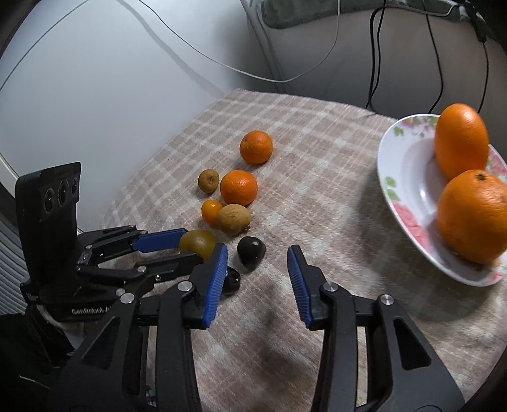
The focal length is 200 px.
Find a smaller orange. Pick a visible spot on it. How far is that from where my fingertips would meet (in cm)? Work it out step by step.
Where the fingertips would meet: at (256, 254), depth ≈ 12.9 cm
Smaller orange: at (256, 146), depth ≈ 20.4 cm
Ahead = object depth − fingertip depth = 20.4 − 12.9 = 7.5 cm
Right of the fingertips ≈ 0.0 cm
Down from the fingertips ≈ -9.5 cm
Distance = √(ahead² + right² + down²) = √(7.5² + 0.0² + (-9.5)²) = 12.1 cm
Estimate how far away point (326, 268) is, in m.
0.133
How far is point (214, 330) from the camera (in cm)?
12.8
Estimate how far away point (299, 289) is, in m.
0.085
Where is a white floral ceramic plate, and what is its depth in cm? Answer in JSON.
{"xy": [412, 181], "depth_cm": 13.0}
